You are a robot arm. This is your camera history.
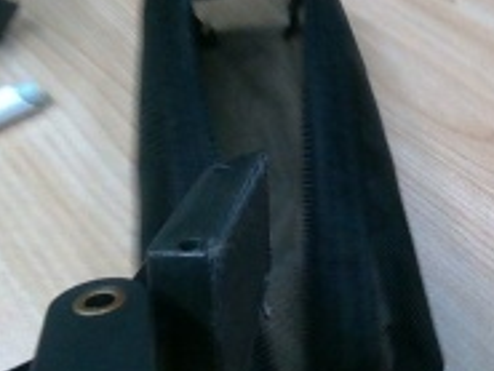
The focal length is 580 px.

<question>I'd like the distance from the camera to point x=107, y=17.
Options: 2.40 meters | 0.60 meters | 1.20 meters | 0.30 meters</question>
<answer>0.30 meters</answer>
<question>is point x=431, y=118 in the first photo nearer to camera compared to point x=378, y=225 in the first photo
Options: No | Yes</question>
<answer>No</answer>
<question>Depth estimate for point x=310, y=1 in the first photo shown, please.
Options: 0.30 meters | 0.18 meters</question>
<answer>0.18 meters</answer>
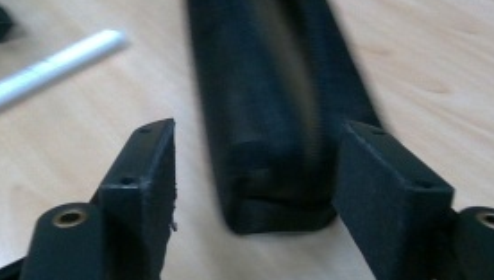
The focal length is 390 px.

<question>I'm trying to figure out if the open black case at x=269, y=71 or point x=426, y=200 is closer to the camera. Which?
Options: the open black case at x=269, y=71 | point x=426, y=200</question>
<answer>point x=426, y=200</answer>
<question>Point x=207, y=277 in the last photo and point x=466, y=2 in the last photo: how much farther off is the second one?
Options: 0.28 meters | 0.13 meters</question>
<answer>0.13 meters</answer>
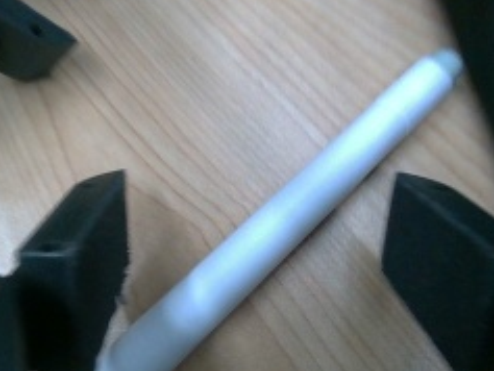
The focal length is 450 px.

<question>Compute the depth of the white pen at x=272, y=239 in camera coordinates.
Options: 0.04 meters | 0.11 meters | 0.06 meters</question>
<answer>0.11 meters</answer>
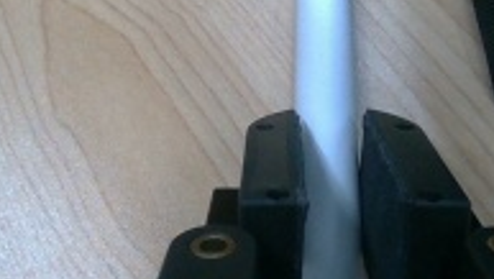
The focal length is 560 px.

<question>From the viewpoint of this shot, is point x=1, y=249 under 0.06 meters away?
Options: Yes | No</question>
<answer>No</answer>
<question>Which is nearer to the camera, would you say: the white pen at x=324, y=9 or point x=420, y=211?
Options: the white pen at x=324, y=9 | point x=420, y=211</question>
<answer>point x=420, y=211</answer>
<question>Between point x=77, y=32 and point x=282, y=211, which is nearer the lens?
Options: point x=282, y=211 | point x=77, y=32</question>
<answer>point x=282, y=211</answer>
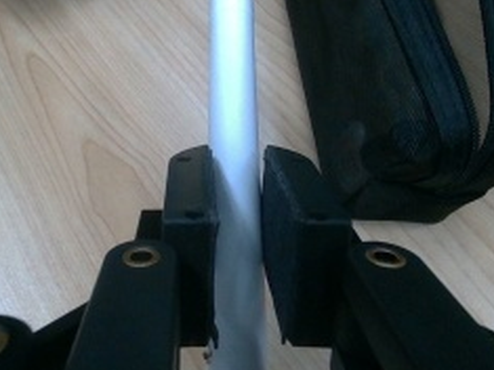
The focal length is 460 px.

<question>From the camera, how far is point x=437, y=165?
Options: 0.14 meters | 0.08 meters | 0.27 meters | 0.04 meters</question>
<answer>0.14 meters</answer>
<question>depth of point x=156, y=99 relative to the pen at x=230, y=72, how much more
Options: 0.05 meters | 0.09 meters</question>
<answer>0.09 meters</answer>
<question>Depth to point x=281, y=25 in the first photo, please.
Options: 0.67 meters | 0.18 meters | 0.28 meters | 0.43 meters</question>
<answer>0.28 meters</answer>
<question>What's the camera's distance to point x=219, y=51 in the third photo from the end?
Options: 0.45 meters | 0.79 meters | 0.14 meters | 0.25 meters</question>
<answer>0.14 meters</answer>
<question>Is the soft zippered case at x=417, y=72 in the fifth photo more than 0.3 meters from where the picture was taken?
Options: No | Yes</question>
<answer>No</answer>
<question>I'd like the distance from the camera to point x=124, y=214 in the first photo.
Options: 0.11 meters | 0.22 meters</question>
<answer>0.22 meters</answer>
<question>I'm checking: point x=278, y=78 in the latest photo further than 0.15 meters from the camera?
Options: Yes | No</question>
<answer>Yes</answer>
